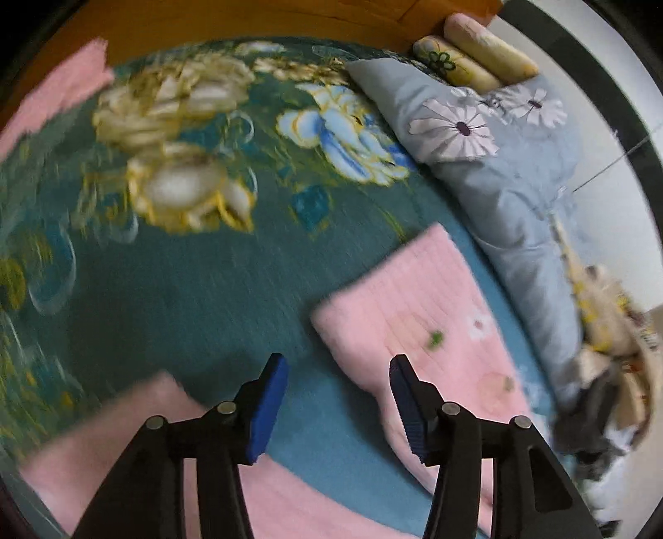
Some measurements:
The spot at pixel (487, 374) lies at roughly 18.7 cm from the camera.
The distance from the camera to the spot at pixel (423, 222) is 24.3 cm.
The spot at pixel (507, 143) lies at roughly 30.3 cm from the camera.
